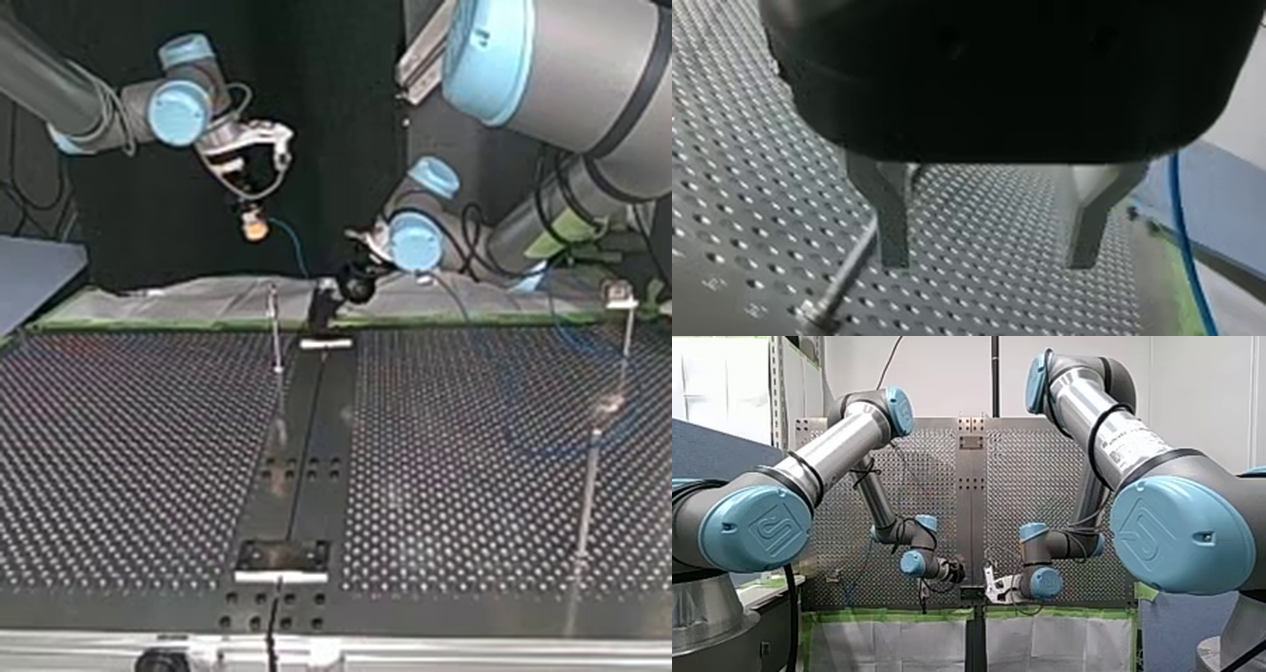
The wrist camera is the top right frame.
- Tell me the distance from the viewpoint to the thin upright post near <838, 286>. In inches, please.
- It's roughly 11.1 in from the lens.
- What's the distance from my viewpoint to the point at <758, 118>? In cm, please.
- It's roughly 44.8 cm from the lens.
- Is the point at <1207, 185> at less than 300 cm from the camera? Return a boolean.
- true
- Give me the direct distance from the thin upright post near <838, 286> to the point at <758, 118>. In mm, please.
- I get 203 mm.
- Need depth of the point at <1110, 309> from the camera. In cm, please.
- Its depth is about 50.0 cm.
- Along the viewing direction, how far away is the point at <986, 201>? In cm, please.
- Around 56.8 cm.
